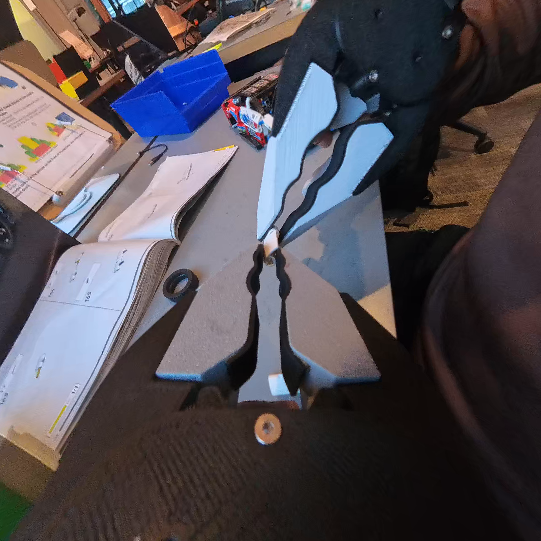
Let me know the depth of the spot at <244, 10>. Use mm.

784 mm

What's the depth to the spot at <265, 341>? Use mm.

212 mm

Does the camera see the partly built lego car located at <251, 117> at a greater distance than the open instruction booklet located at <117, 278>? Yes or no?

Yes

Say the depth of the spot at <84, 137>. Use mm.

513 mm

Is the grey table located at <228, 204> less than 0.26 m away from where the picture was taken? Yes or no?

No

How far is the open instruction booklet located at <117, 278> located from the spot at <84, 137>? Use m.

0.444 m

